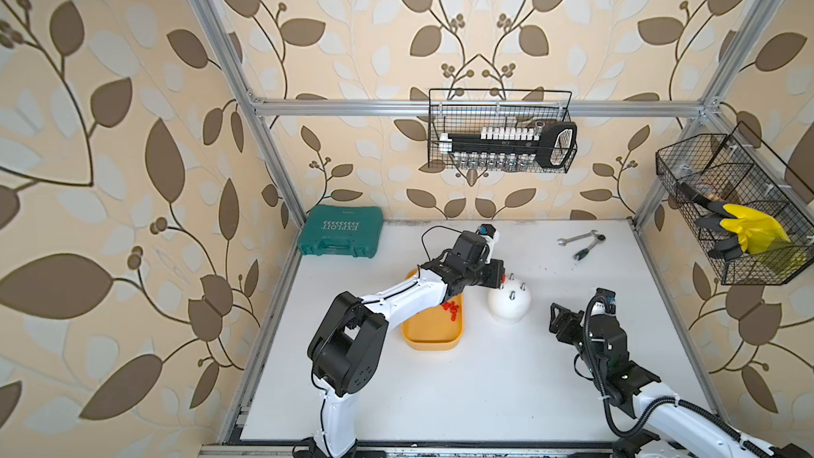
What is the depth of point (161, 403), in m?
0.679
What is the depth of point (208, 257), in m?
0.800
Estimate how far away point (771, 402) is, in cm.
75.9
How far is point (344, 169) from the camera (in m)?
1.111
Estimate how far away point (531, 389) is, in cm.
87.9
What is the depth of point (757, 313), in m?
0.802
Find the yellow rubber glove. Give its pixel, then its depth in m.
(755, 231), 0.699 m
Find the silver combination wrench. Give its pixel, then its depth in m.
(562, 241), 1.169 m
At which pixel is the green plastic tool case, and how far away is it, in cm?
(328, 230), 113.9 cm
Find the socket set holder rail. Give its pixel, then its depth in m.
(550, 144), 0.852 m
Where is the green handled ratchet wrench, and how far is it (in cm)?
(580, 254), 111.5 cm
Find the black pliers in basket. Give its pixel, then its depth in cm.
(728, 247), 65.0 cm
